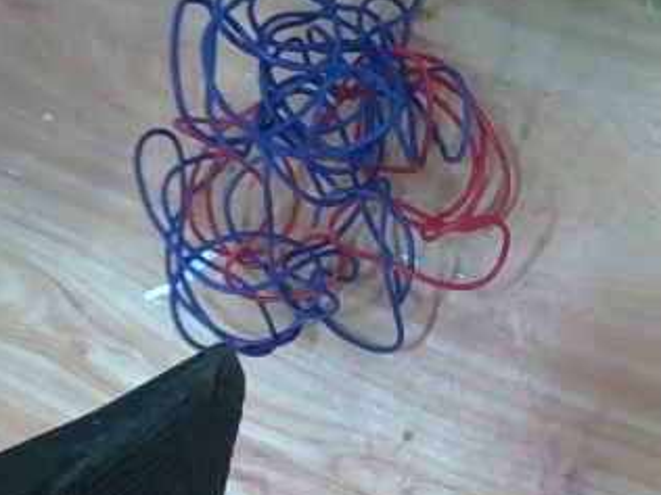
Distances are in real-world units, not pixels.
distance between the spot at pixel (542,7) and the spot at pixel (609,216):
6.4 centimetres
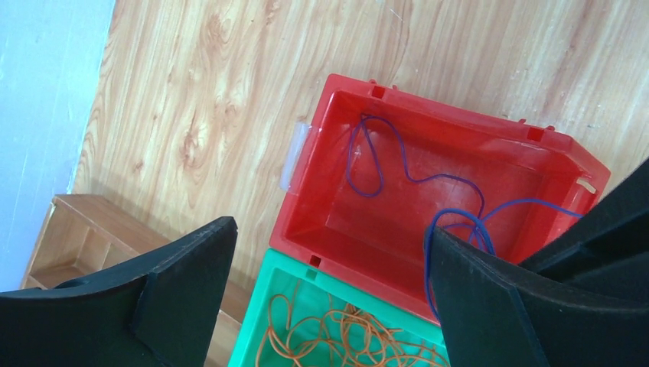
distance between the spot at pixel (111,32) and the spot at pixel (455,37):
36.6 centimetres
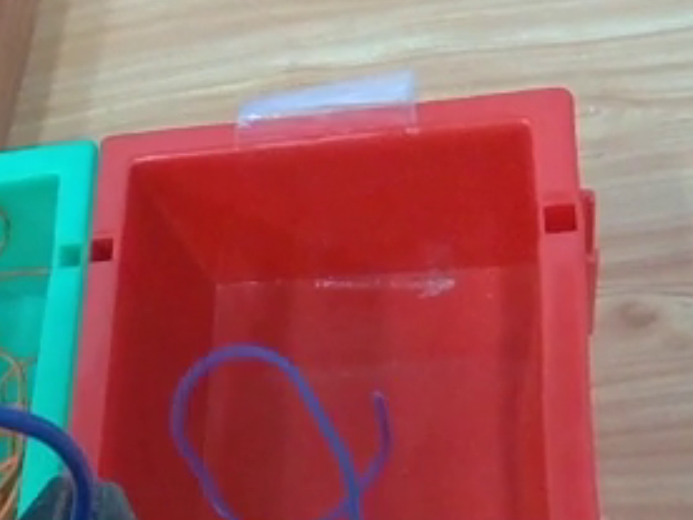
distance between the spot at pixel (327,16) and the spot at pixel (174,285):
12.9 centimetres
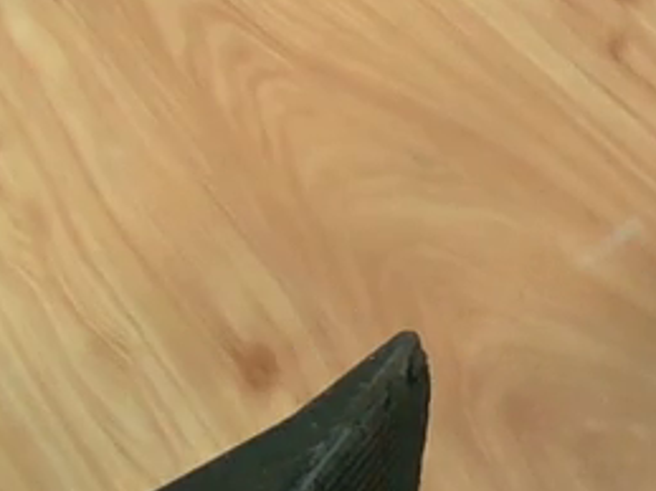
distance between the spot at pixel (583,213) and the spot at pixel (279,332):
9.3 centimetres
